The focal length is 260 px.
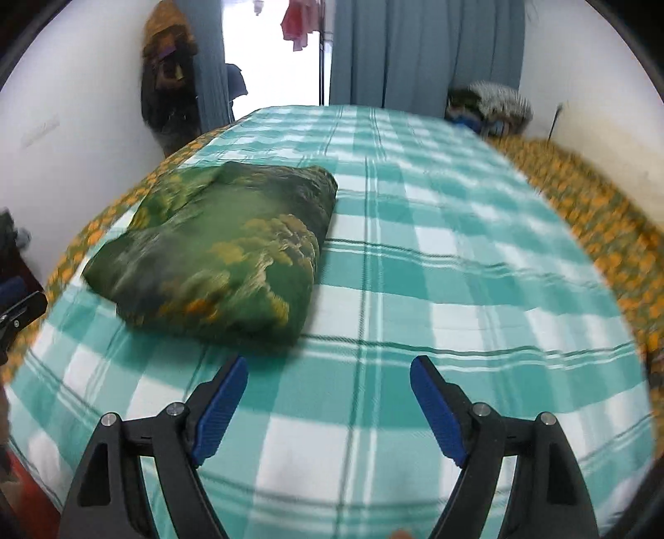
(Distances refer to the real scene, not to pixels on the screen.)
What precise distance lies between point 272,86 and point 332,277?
280.6 centimetres

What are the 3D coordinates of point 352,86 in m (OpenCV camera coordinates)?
(0.211, -1.666, 1.638)

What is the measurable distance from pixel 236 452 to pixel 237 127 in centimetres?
109.3

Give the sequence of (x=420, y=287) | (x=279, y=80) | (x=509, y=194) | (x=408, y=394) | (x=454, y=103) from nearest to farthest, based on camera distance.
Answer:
(x=408, y=394), (x=420, y=287), (x=509, y=194), (x=454, y=103), (x=279, y=80)

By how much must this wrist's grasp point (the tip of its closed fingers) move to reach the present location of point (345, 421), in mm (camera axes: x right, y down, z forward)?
(16, 86, 81)

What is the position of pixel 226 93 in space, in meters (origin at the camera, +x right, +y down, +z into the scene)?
(-0.967, -1.868, 1.803)

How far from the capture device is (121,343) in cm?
24.2

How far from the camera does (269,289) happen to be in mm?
221

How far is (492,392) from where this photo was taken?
219mm

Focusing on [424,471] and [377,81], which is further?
[377,81]

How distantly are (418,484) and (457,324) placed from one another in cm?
18.9

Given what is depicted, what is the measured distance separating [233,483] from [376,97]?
94.02 inches

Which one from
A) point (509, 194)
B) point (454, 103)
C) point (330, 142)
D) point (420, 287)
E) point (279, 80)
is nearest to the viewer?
point (420, 287)

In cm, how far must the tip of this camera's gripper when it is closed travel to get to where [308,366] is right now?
12.6

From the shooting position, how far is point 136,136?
147.7 cm

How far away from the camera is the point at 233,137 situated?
2.510 feet

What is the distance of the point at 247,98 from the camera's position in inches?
86.54

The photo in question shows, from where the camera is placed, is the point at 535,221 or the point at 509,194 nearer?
the point at 535,221

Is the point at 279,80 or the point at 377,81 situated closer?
the point at 377,81

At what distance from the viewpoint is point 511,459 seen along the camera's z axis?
159 mm

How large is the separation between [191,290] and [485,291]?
36.4 centimetres

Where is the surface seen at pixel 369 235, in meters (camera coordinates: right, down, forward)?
(0.066, -0.079, 0.386)

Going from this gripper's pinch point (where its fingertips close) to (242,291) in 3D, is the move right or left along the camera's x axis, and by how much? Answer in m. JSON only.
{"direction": "left", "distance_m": 0.073}

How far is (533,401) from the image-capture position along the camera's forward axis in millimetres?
201

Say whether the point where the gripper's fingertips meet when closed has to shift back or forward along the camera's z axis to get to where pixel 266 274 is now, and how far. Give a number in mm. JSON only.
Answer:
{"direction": "forward", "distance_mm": 97}

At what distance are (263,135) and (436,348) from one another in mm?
850

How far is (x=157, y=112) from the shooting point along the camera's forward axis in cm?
142.8
